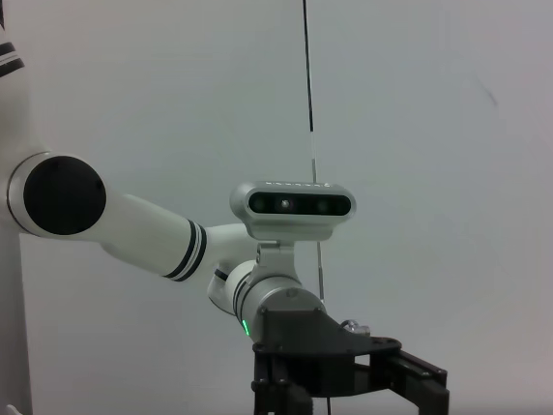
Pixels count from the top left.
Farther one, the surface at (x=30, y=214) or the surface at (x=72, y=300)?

surface at (x=72, y=300)

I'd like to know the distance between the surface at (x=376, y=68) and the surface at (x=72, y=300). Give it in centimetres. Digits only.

52.3

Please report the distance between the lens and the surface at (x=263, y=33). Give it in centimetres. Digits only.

78.7

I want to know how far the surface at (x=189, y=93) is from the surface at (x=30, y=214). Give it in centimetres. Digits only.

39.2

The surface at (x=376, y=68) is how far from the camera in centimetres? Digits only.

78.9

